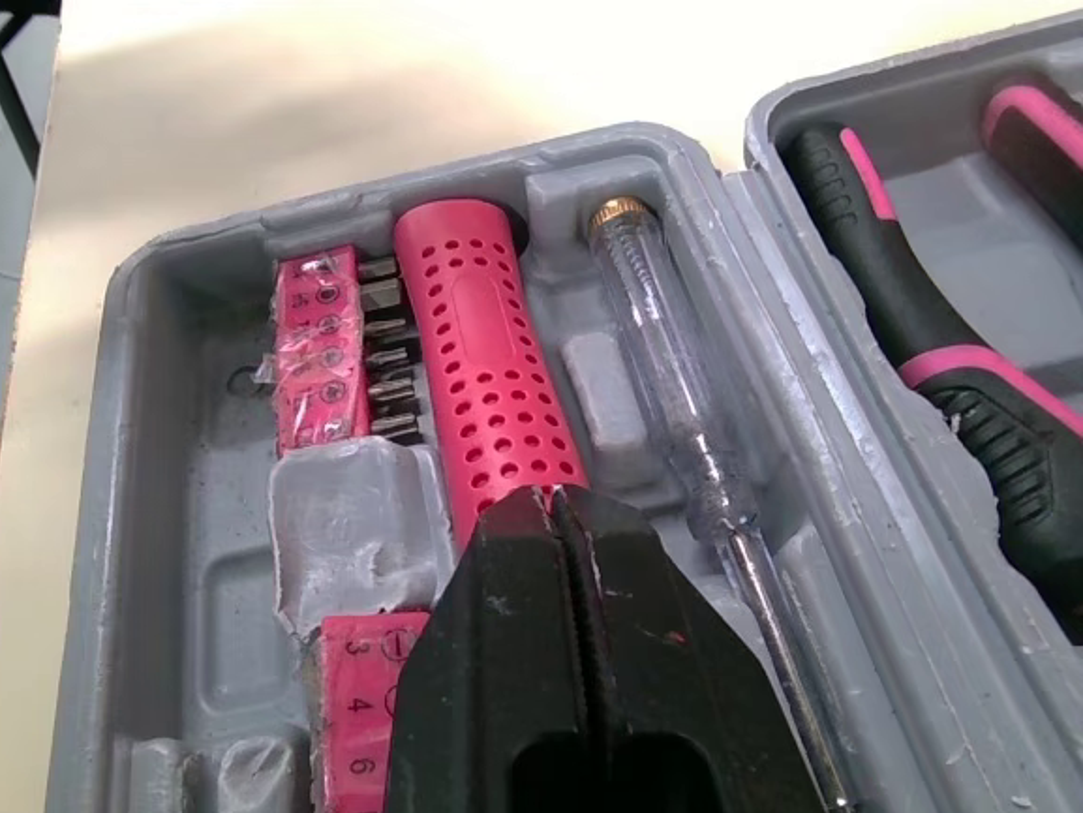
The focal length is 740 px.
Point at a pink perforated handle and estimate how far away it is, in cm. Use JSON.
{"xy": [505, 436], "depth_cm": 11.6}
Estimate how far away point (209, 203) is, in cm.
17.8
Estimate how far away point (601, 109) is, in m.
0.173
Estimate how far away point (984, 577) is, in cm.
9.7
